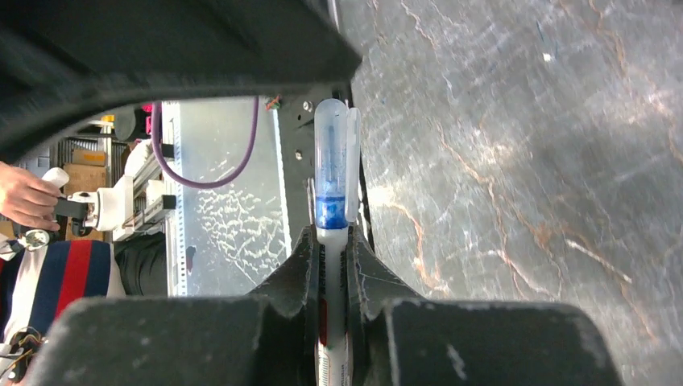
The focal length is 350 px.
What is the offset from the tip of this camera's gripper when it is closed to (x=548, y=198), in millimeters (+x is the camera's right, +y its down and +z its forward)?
(124, -14, 53)

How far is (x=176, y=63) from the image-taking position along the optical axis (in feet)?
0.30

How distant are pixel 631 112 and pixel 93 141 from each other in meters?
3.97

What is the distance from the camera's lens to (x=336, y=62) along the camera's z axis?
4.56 inches

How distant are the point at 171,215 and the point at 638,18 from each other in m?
0.73

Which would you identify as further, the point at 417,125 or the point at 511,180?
the point at 417,125

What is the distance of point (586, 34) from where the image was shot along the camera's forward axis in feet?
0.63

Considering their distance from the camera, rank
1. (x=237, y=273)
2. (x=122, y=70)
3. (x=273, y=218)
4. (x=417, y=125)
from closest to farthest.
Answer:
(x=122, y=70) → (x=417, y=125) → (x=273, y=218) → (x=237, y=273)

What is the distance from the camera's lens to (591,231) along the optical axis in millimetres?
187

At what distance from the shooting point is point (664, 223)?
0.544 feet

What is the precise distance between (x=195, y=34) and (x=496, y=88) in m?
0.20

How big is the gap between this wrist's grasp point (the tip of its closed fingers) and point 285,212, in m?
0.26

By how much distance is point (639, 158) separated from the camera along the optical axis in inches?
6.82

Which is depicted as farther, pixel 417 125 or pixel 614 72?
pixel 417 125

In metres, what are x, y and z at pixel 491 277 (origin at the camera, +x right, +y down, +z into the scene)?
(0.099, 0.055, 0.226)

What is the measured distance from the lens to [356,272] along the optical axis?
0.303ft

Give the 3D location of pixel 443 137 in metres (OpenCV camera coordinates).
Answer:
(0.076, -0.042, 0.256)

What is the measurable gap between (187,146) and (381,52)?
1.581ft

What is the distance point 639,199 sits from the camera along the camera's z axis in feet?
0.57

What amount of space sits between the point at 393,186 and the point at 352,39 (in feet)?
0.50

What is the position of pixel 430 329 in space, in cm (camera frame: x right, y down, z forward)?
(0.8, 1.2, 3.2)

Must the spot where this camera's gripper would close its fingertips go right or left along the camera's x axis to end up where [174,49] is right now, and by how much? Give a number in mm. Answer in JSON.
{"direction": "left", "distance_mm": 42}

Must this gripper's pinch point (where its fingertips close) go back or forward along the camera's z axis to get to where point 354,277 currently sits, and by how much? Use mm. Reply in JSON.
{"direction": "back", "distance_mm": 60}

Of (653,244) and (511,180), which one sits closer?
(653,244)

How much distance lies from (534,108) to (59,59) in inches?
8.91

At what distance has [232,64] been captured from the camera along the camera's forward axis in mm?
100

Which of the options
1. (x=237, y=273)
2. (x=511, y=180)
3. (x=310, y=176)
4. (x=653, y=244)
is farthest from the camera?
(x=237, y=273)
